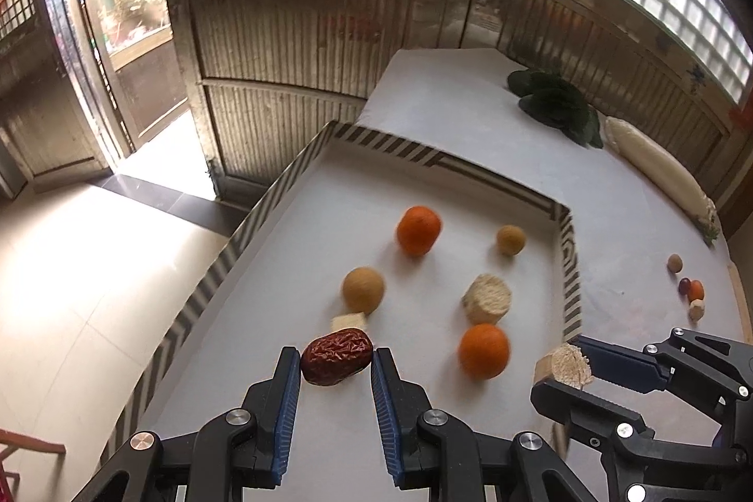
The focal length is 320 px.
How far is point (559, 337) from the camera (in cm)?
17.9
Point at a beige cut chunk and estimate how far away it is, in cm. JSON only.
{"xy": [486, 300], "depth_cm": 18.5}
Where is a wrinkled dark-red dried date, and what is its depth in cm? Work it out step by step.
Position in the image: (339, 354)
Edges: (325, 336), (346, 376)
Size in the image = √((346 - 325)² + (376 - 336)²) = 45 px
Real size ≈ 1.7 cm
Distance = focal length × real size / size in the image = 320 × 1.7 / 45 = 12.1 cm
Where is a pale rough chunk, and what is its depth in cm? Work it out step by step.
Position in the image: (359, 319)
Edges: (330, 322), (365, 322)
Size in the image = 365 - 330 = 35 px
Real size ≈ 1.9 cm
Distance = focal length × real size / size in the image = 320 × 1.9 / 35 = 17.4 cm
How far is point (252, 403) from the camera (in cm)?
8.7
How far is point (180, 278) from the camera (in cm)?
112.3
